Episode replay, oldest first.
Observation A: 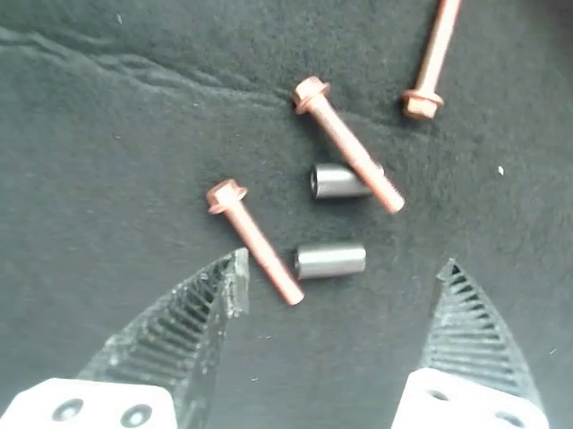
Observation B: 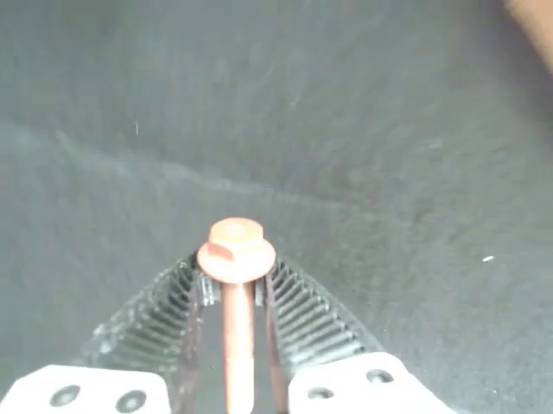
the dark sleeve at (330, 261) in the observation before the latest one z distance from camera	20.4 centimeters
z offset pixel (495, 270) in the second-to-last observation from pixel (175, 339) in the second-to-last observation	13.5 centimeters
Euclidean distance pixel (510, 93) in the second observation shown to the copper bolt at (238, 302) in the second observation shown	17.6 centimeters
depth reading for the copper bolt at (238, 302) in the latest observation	11.9 centimeters
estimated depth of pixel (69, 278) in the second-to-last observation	20.5 centimeters
